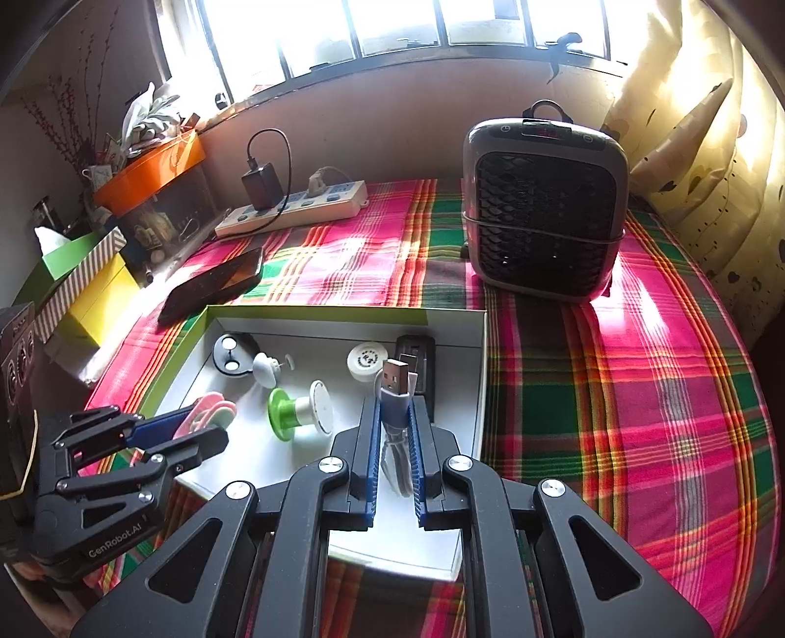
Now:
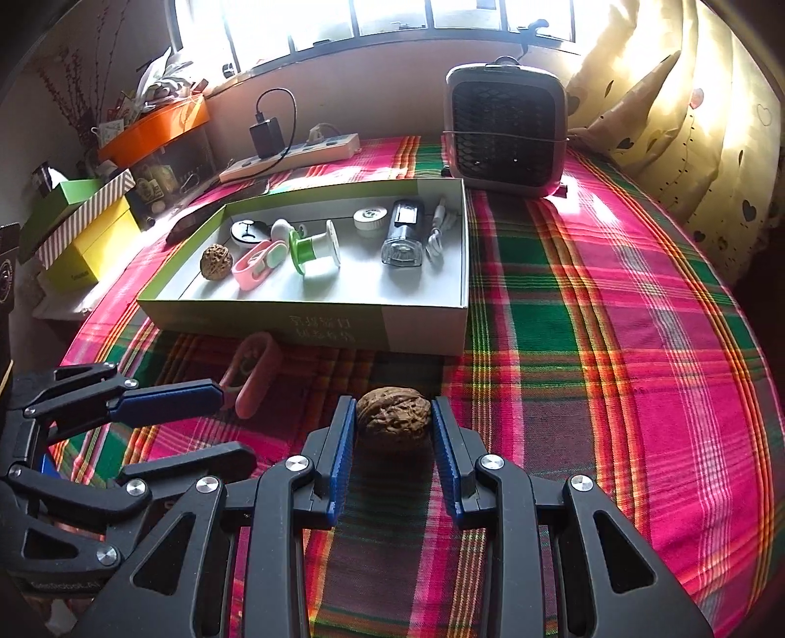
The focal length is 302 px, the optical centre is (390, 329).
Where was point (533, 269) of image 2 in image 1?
[557, 443]
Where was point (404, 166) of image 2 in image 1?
[416, 236]
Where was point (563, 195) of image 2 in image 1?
[606, 292]
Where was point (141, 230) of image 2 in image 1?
[140, 287]
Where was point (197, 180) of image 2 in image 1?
[197, 225]
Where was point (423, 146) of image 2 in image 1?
[440, 198]
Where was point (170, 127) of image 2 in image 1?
[160, 173]
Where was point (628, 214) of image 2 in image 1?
[676, 311]
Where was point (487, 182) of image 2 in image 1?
[518, 287]
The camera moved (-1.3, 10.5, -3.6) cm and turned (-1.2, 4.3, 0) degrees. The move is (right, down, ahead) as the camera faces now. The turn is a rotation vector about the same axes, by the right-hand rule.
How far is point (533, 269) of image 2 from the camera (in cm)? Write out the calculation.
In image 1: (557, 443)
Lens distortion: too large to triangulate
Estimated depth ≈ 19.0 cm
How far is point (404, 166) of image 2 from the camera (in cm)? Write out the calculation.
In image 1: (416, 236)
Lens distortion: too large to triangulate
Estimated depth ≈ 34.9 cm
